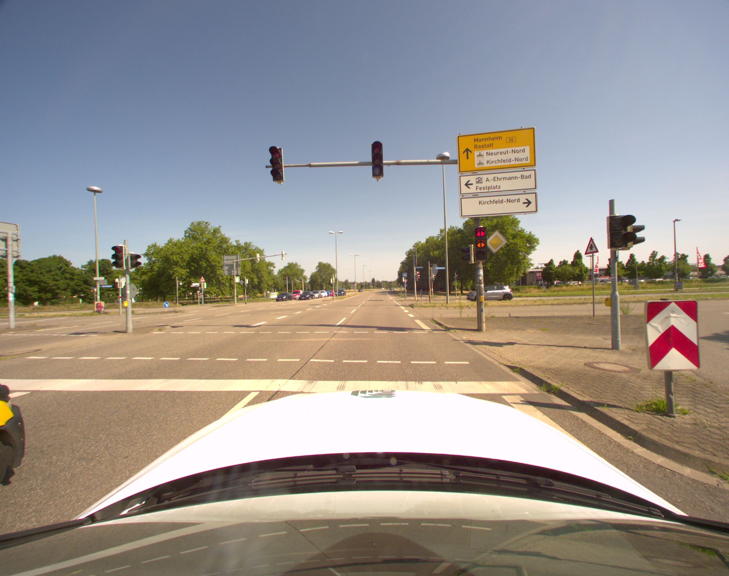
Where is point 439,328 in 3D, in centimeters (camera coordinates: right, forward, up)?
(266, 1036, -156)

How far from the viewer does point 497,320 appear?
11686 mm

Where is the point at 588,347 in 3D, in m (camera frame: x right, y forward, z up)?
(5.44, 6.77, -1.49)

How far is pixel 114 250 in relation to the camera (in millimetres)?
9983

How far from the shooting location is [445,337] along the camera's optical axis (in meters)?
8.41

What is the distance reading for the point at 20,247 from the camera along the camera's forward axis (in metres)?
16.3

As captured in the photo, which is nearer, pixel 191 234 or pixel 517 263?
pixel 517 263

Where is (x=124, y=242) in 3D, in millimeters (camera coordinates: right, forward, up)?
(-9373, 10423, 1673)

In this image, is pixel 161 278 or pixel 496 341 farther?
pixel 161 278

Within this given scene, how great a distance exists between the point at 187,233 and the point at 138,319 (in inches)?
1631

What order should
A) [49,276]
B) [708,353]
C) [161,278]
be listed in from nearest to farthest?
[708,353]
[161,278]
[49,276]

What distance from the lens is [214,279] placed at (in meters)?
51.2

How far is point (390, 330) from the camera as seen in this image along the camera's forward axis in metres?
10.0

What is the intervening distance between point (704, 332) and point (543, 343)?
6.15m

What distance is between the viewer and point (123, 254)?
10.1 metres

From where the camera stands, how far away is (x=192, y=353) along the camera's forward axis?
6.74 metres

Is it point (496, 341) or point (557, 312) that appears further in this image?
point (557, 312)

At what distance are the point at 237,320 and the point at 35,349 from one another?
6956 millimetres

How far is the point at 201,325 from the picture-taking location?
1218cm

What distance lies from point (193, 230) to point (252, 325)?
2053 inches

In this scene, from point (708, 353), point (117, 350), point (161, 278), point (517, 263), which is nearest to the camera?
point (708, 353)

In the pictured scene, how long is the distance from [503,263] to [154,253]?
229 feet

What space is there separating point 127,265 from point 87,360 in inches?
221
